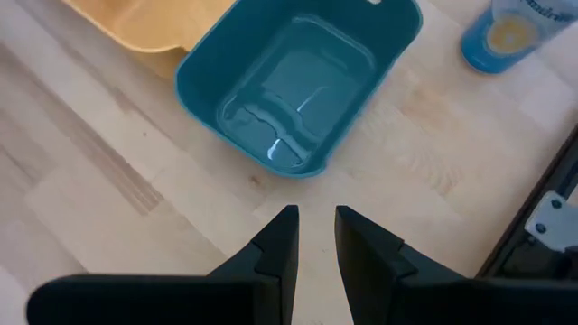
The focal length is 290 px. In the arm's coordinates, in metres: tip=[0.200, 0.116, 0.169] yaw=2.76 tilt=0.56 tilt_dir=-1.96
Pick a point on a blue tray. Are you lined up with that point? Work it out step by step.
Blue tray: at (282, 72)
Where the gripper would land: (298, 220)
Gap right in the picture ≈ -0.018 m
Gap up in the picture ≈ 0.159 m
Picture right, in the arm's axes = (cos(yaw), sin(yaw)) = (cos(2.76), sin(2.76)) = (-0.928, 0.372)
Picture up, in the arm's axes = (-sin(yaw), cos(yaw)) = (-0.372, -0.928)
Move = gap right · picture right + gap up · picture up = -0.018 · (-0.928, 0.372) + 0.159 · (-0.372, -0.928) = (-0.042, -0.154) m
Target = tip + move = (0.200, 0.116) + (-0.042, -0.154) = (0.158, -0.038) m
Length of the move = √((-0.042)² + (-0.154)²) = 0.160 m
Lined up (within 0.02 m)? 0.160 ≥ 0.02, so no
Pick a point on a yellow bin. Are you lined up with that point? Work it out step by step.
Yellow bin: at (159, 27)
Where the gripper would land: (298, 220)
Gap right in the picture ≈ -0.158 m
Gap up in the picture ≈ 0.212 m
Picture right, in the arm's axes = (cos(yaw), sin(yaw)) = (cos(2.76), sin(2.76)) = (-0.928, 0.372)
Picture up, in the arm's axes = (-sin(yaw), cos(yaw)) = (-0.372, -0.928)
Move = gap right · picture right + gap up · picture up = -0.158 · (-0.928, 0.372) + 0.212 · (-0.372, -0.928) = (0.068, -0.256) m
Target = tip + move = (0.200, 0.116) + (0.068, -0.256) = (0.268, -0.140) m
Length of the move = √(0.068² + (-0.256)²) = 0.265 m
Lined up (within 0.02 m)? 0.265 ≥ 0.02, so no
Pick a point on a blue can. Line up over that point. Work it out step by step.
Blue can: at (517, 23)
Where the gripper would land: (298, 220)
Gap right in the picture ≈ 0.198 m
Gap up in the picture ≈ 0.178 m
Picture right, in the arm's axes = (cos(yaw), sin(yaw)) = (cos(2.76), sin(2.76)) = (-0.928, 0.372)
Picture up, in the arm's axes = (-sin(yaw), cos(yaw)) = (-0.372, -0.928)
Move = gap right · picture right + gap up · picture up = 0.198 · (-0.928, 0.372) + 0.178 · (-0.372, -0.928) = (-0.250, -0.092) m
Target = tip + move = (0.200, 0.116) + (-0.250, -0.092) = (-0.050, 0.024) m
Length of the move = √((-0.250)² + (-0.092)²) = 0.266 m
Lined up before moving (within 0.02 m)? 0.266 ≥ 0.02, so no
